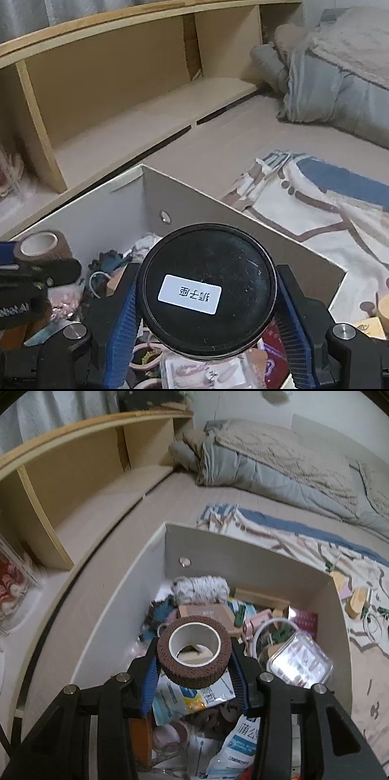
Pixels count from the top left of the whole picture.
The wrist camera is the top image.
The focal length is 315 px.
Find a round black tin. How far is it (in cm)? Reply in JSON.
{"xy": [208, 295], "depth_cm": 9.6}
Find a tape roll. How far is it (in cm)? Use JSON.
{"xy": [43, 246], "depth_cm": 19.9}
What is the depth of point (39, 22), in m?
0.63
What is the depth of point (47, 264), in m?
0.18
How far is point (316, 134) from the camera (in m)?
0.69
